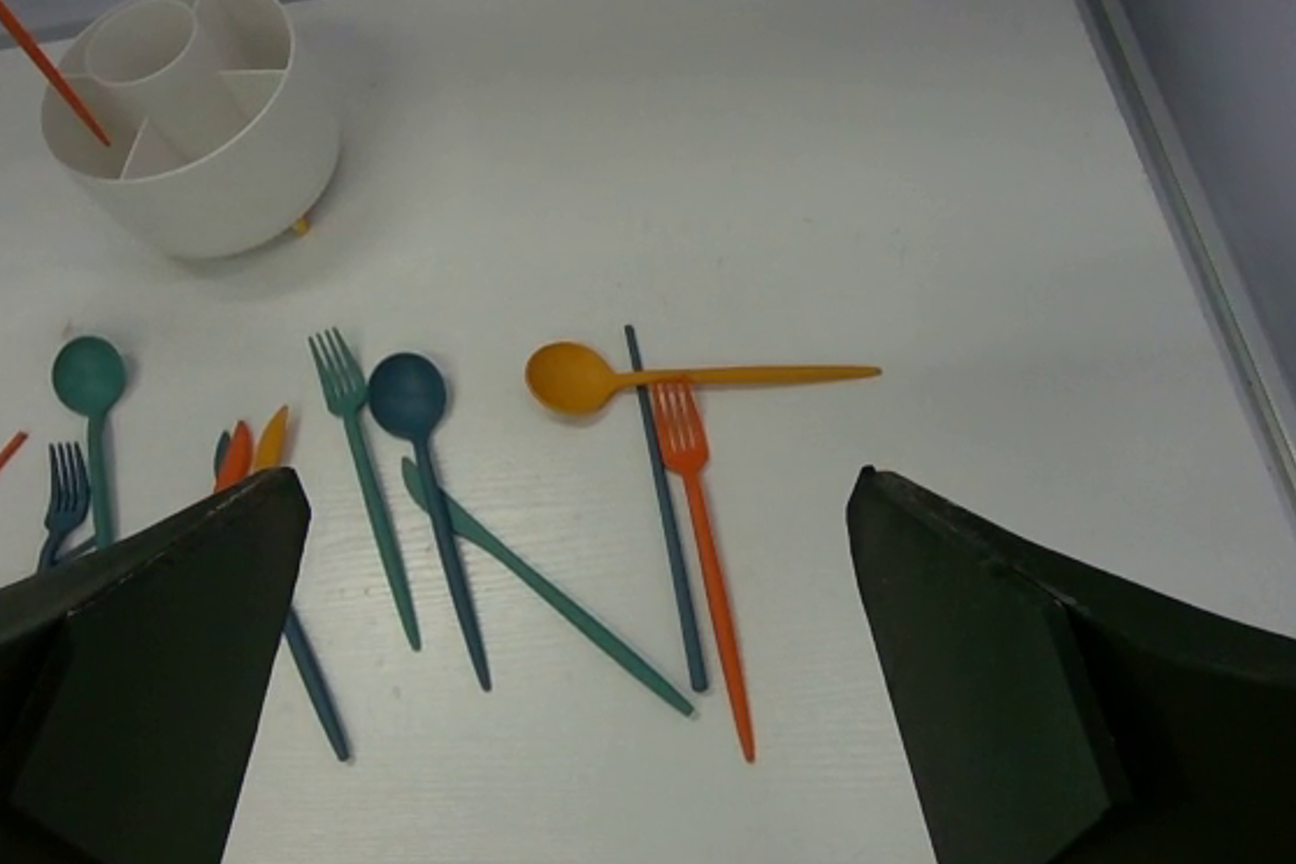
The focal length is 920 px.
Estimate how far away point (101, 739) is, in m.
0.089
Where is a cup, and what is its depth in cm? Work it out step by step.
Pixel: (231, 191)
Endpoints: (124, 4), (264, 245)
Apparent size = sqrt((264 - 124)^2 + (245 - 4)^2) = 279 px
Real size: about 14.5 cm
Depth = focal length * real size / apparent size = 920 * 14.5 / 279 = 47.8 cm
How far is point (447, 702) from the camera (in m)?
0.413
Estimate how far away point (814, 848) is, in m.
0.364
